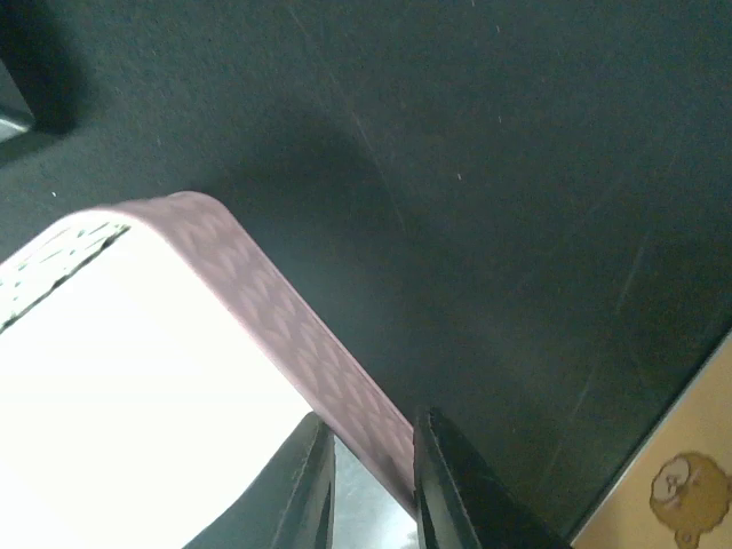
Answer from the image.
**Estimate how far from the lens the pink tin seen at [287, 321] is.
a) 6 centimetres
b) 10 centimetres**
b)

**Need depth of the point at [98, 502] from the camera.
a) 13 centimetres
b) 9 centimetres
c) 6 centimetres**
a)

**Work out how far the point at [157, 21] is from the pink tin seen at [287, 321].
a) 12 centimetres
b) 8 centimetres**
b)

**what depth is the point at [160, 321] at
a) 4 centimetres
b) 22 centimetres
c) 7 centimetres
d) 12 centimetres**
d)

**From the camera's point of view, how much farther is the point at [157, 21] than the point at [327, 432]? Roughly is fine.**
3 centimetres.

